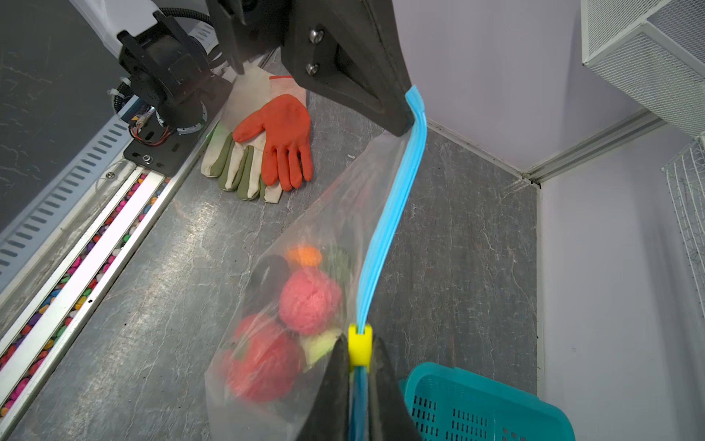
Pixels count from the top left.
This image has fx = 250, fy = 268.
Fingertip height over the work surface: 12.3 inches
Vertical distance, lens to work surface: 16.3 inches
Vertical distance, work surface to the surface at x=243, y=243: 0.0 inches
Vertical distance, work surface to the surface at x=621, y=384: 4.1 inches
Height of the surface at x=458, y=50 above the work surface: 5.1 inches
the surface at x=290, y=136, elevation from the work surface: 1.1 inches
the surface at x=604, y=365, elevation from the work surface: 3.3 inches
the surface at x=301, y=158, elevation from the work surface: 0.6 inches
